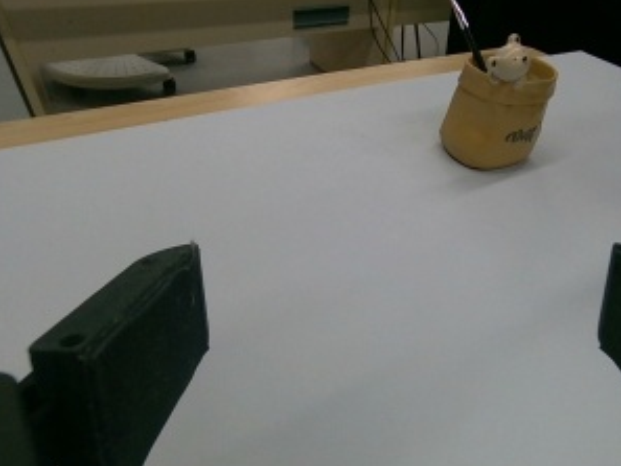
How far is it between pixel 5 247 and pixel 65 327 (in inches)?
10.73

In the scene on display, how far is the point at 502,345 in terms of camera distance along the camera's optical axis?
0.238 meters

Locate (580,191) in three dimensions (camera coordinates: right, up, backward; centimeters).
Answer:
(22.3, 3.5, -35.4)

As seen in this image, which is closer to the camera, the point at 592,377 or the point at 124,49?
the point at 592,377

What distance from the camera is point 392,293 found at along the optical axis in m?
0.268

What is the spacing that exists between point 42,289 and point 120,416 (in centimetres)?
23.5

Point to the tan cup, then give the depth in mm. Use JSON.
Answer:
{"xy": [498, 107], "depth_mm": 339}

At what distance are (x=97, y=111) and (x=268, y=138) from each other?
0.645ft

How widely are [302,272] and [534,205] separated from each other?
19.3 cm

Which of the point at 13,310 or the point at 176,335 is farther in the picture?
the point at 13,310

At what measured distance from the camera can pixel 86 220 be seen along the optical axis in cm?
31.7

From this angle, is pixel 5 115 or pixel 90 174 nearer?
pixel 90 174

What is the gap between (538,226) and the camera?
318 millimetres

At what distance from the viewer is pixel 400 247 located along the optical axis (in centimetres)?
30.0

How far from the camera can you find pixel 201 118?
17.14 inches

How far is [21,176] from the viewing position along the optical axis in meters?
0.355

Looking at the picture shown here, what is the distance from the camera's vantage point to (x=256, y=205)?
1.092ft

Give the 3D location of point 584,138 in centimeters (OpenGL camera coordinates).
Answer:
(27.2, 9.4, -42.5)
